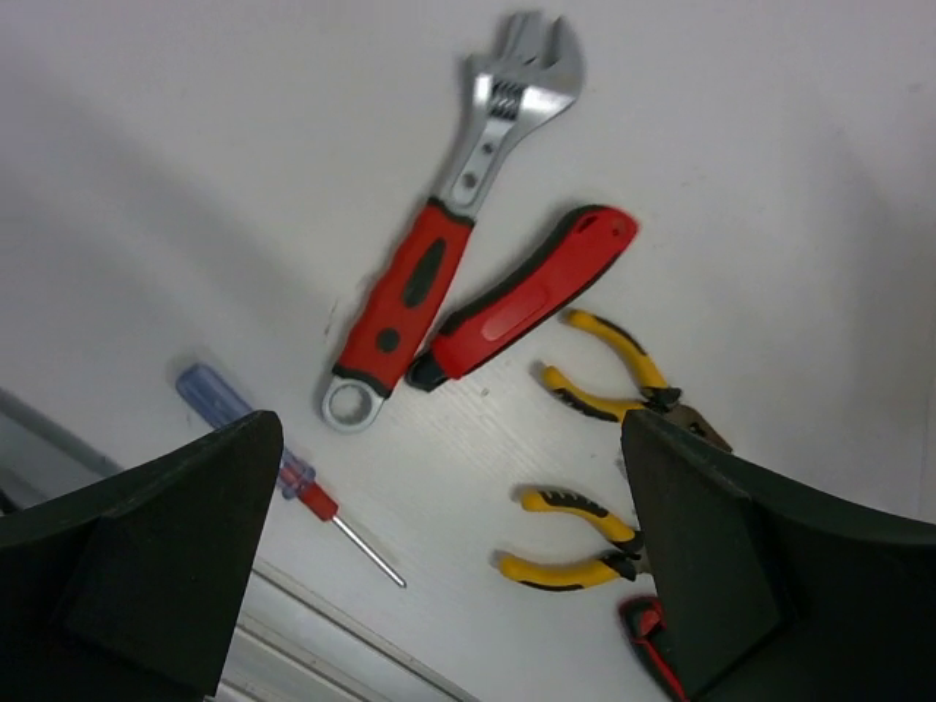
Q1. To reach the red-handled wrench at (521, 87), which way would the blue-handled screwdriver at (202, 388) need to slide across the image, right or left?
A1. right

Q2. From the red-handled wrench at (521, 87), which vertical direction in the image leads to the blue-handled screwdriver at (202, 388)? Say up or down.
A2. down

